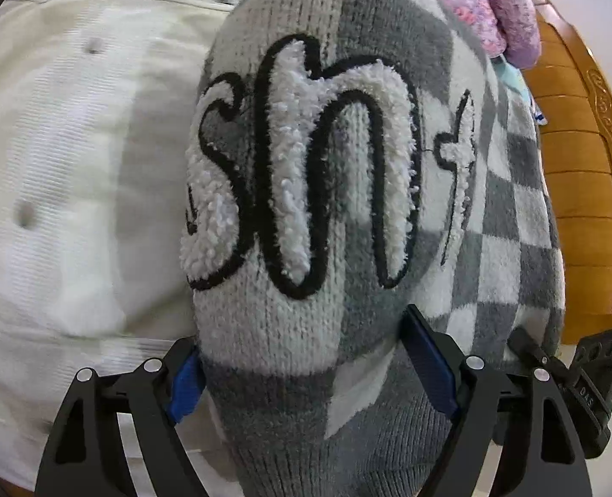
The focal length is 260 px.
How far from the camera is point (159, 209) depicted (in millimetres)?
129

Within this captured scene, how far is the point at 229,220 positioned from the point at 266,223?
11 mm

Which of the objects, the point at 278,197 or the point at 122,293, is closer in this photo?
the point at 278,197

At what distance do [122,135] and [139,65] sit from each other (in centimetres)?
5.7

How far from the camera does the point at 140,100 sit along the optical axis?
0.387 feet

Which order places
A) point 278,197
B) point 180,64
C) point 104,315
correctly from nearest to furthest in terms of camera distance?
point 278,197
point 104,315
point 180,64

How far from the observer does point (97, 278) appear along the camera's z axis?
4.29 inches

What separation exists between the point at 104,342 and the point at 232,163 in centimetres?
12.5

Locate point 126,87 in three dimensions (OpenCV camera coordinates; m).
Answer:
(-0.115, -0.100, 0.112)

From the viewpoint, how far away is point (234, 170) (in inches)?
2.81

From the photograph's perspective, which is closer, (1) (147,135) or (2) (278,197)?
(2) (278,197)

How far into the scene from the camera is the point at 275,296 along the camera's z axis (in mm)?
78

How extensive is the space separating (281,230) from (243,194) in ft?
0.050

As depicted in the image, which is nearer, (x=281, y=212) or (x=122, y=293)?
(x=281, y=212)

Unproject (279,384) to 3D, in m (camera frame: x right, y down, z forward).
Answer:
(-0.010, 0.051, 0.089)

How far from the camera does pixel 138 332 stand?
11.8cm

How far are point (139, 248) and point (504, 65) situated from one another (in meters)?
1.069

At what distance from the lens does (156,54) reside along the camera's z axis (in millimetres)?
120

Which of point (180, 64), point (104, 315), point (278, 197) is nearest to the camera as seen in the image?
point (278, 197)

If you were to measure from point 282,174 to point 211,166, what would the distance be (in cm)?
2.4

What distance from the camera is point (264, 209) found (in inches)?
2.80

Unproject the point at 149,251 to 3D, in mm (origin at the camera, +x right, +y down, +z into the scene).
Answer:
(-87, 2, 126)

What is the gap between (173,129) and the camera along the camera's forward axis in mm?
131
